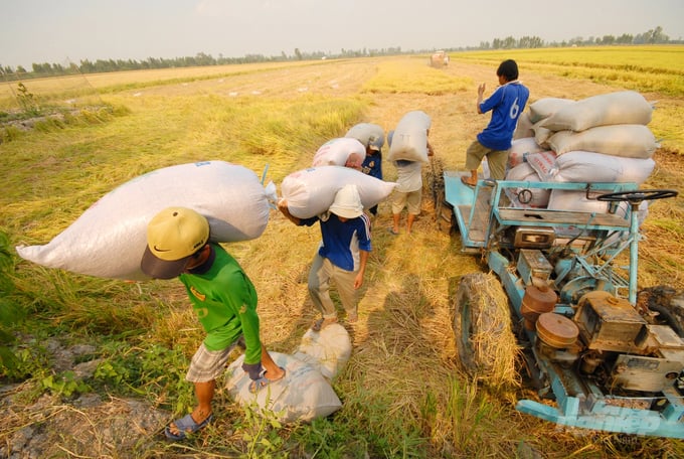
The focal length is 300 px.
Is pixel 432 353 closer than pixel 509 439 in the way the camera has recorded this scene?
No

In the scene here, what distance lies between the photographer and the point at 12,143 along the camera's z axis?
8375 millimetres

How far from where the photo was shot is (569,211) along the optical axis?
2.64 metres

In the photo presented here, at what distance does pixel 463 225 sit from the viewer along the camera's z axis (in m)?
3.45

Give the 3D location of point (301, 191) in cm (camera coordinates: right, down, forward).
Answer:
(-31, -29, 232)

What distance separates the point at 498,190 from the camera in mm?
2658

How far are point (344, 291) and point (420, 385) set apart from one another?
3.15ft

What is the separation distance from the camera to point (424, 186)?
5957 mm

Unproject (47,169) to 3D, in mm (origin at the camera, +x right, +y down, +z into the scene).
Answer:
(-6462, -1315, 6664)

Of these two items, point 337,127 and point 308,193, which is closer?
point 308,193

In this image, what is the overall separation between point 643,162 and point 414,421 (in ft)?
10.4

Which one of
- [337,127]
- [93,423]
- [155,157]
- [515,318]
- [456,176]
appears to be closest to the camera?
[93,423]

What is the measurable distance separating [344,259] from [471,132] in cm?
874

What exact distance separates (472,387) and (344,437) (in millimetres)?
962

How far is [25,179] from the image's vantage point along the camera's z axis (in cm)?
609

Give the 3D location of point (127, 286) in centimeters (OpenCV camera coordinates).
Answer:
(-231, 61, 326)

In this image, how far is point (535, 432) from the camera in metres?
2.07

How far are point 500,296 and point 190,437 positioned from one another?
2.24m

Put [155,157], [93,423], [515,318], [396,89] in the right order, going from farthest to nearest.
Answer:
[396,89] > [155,157] > [515,318] > [93,423]

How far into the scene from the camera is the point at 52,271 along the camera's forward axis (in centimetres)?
316

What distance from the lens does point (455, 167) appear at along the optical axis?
6.91 metres

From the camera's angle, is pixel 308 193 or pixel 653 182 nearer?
pixel 308 193

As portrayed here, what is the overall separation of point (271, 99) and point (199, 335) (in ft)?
51.2
